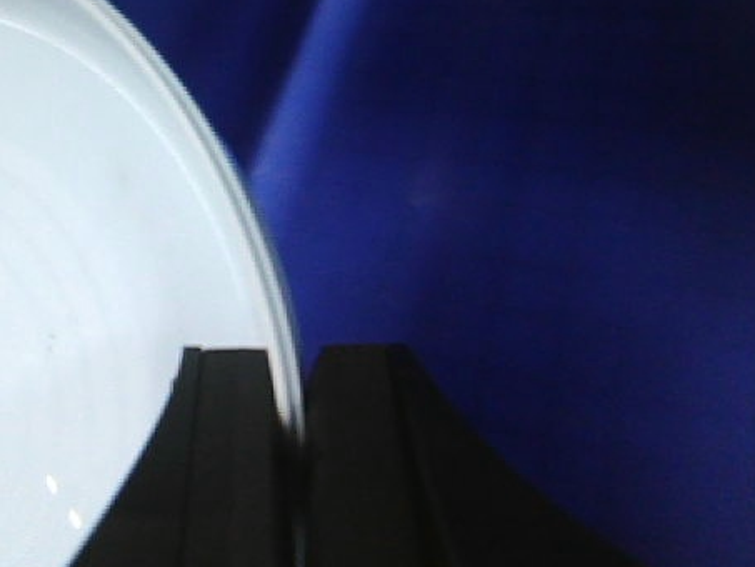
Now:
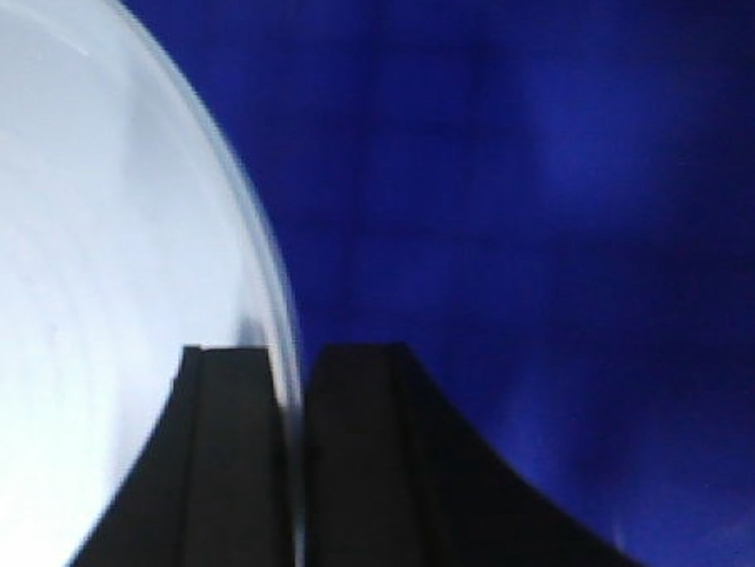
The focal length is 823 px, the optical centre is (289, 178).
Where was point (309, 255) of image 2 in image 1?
[464, 269]
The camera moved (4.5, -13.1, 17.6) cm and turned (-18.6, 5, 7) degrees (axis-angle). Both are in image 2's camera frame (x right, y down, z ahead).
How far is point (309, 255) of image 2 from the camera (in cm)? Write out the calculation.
Match in image 1: (464, 269)
Lens distortion: small
Without the rotation = (464, 269) rotated by (18.6, -5, -7) degrees = (386, -18)
Parallax in y = -18 - 255 = -273 px
Pixels from centre = -18 - 178 = -196 px
Depth = (focal length * move down - pixels from centre * move ahead) / parallax = (823 * (-13.1) - (-196) * 17.6) / (-273) = (-10781.3 - (-3449.6)) / (-273) = -7331.7 / (-273) = 26.9 cm
